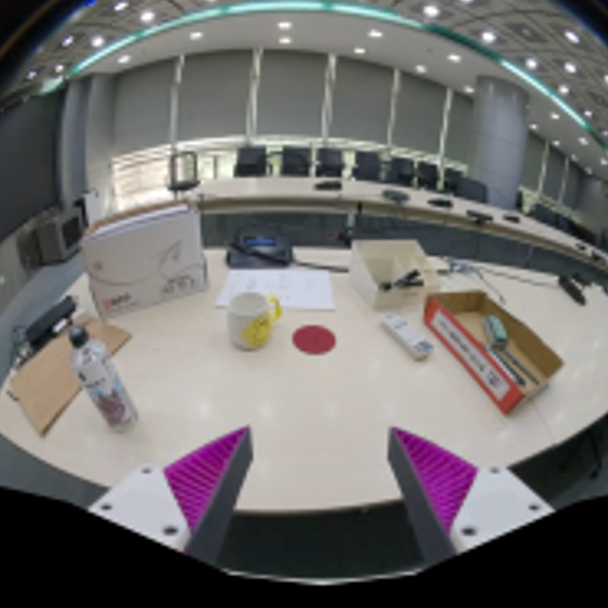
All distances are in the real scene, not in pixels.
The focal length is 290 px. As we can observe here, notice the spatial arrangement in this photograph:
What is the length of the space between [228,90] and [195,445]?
17.804 ft

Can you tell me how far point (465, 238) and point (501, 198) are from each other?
2186 mm

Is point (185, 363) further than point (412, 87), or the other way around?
point (412, 87)

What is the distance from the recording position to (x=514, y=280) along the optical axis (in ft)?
3.167

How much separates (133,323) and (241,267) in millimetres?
369

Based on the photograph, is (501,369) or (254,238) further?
(254,238)

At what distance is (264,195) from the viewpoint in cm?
187.2

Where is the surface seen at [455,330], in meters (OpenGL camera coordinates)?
(0.329, -0.054, -0.564)

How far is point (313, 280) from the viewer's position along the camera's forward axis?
2.667 feet

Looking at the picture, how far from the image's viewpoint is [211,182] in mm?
2395

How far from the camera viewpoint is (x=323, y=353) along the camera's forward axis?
56.5 cm

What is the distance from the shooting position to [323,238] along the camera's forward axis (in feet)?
7.263

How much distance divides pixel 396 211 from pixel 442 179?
478.3 centimetres

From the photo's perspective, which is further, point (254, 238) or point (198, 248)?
point (254, 238)

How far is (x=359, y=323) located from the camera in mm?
657

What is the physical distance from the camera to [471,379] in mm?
507

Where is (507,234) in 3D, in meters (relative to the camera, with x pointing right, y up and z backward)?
(1.753, 0.642, -1.983)
